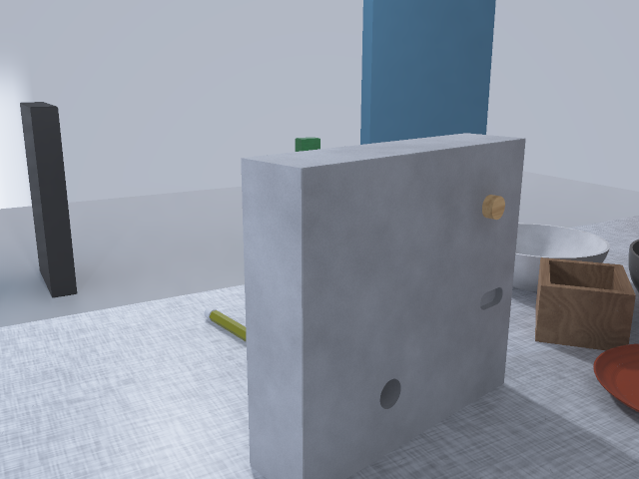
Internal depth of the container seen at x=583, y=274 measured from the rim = 4.3 centimetres
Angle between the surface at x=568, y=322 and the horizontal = 90 degrees
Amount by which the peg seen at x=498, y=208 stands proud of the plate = 0.7 centimetres
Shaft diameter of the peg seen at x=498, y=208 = 1.5 centimetres
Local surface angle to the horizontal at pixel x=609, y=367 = 22 degrees
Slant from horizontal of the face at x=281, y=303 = 90 degrees
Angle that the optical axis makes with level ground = 15 degrees
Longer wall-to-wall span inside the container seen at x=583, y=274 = 7.0 centimetres
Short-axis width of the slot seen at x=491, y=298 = 1.2 centimetres
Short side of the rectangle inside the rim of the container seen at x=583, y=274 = 5.6 centimetres
